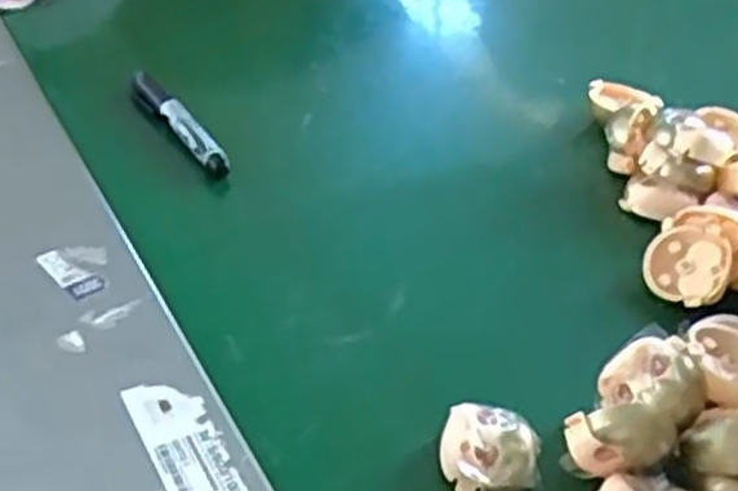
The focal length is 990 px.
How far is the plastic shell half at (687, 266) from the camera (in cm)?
58.3
